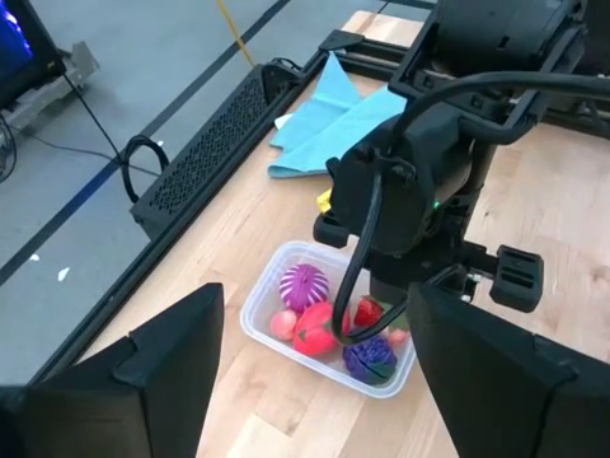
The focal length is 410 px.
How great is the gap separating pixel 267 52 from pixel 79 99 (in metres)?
1.080

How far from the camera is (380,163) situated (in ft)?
0.721

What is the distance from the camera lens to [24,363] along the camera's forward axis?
4.548 feet

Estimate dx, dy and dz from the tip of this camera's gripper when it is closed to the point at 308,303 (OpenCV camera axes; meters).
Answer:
(-0.001, 0.059, 0.330)

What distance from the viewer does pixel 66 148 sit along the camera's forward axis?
6.580 feet

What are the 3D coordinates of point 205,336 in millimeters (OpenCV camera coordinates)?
(-21, 23, 86)

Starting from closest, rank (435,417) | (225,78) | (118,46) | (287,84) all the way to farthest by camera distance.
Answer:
(435,417) → (287,84) → (225,78) → (118,46)

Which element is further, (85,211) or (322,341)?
(85,211)

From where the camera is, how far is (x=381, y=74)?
68.3 cm

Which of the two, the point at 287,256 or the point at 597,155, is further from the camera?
the point at 597,155

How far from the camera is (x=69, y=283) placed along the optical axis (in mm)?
1553

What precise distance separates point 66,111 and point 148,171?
78.9cm

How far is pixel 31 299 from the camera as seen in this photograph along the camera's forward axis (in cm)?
153.0

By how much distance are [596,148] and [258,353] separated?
1.720ft

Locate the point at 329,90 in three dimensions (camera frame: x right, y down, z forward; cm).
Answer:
(3.9, -22.2, 66.7)

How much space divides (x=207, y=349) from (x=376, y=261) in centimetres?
23.1

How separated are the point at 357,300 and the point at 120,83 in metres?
2.288

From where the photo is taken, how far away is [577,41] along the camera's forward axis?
8.89 inches

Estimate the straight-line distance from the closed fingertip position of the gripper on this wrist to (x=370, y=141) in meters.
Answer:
0.134

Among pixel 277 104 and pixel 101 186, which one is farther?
pixel 101 186

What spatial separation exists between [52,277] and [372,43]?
1.507m

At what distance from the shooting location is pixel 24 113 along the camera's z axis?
80.61 inches

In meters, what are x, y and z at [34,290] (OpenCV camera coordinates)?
(-1.068, 0.243, 1.551)

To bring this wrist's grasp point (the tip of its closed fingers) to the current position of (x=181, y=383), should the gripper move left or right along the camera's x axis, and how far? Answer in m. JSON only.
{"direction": "left", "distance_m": 0.026}

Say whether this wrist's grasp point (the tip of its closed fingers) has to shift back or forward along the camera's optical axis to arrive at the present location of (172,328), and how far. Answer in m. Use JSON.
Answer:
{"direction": "back", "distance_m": 0.034}

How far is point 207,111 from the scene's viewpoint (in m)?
2.046

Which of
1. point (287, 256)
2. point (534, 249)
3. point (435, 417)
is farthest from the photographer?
point (534, 249)
